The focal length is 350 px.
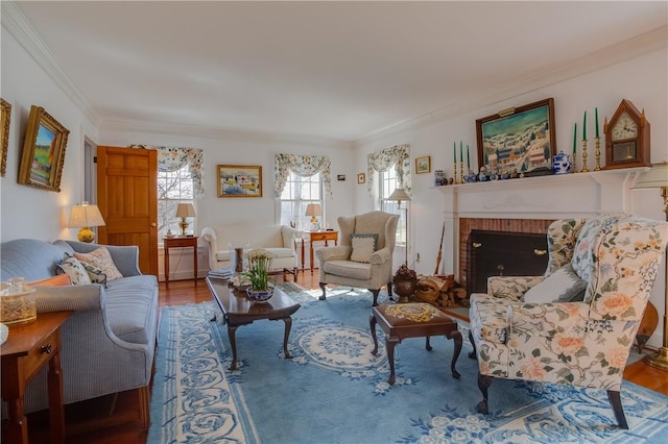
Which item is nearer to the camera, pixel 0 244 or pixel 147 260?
pixel 0 244

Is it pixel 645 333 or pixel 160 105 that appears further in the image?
pixel 160 105

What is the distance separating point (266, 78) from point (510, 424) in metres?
3.41

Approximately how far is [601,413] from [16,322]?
2808 millimetres

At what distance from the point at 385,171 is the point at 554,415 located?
452 cm

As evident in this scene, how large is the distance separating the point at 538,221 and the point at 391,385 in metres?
2.37

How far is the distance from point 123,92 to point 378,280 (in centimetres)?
354

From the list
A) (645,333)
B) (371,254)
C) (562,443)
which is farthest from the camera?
(371,254)

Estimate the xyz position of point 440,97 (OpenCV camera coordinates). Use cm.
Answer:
(127, -148, 419)

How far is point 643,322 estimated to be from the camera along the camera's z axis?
2.66 meters

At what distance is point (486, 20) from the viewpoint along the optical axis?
2.47m

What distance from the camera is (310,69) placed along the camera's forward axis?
3.31 m

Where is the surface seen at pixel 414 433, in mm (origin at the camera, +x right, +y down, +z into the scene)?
(400, 1044, 1742)

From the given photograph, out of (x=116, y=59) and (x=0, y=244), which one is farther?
(x=116, y=59)

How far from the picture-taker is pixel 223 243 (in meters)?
5.57

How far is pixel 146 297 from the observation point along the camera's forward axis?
8.29 ft

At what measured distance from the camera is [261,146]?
612 centimetres

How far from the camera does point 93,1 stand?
223cm

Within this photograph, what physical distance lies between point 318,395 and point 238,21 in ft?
8.32

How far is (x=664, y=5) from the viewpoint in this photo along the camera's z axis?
90.8 inches

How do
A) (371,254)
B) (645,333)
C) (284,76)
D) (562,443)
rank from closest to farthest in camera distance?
1. (562,443)
2. (645,333)
3. (284,76)
4. (371,254)

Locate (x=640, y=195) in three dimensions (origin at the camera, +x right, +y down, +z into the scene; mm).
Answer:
(2438, -212, 2807)

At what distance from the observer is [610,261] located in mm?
1734
